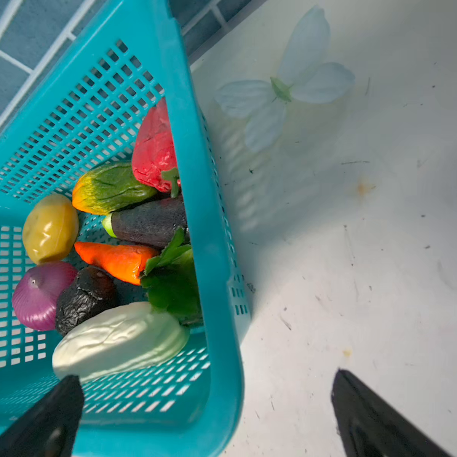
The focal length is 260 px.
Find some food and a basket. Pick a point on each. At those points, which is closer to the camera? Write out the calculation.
Food: pixel (132, 337), depth: about 18.7 cm
Basket: pixel (165, 410), depth: about 13.0 cm
Depths: 13.0 < 18.7
Closer: basket
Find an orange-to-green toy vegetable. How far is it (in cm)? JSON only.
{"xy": [122, 261], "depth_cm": 22.8}
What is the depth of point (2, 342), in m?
0.280
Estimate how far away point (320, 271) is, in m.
0.183
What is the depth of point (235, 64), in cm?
24.9
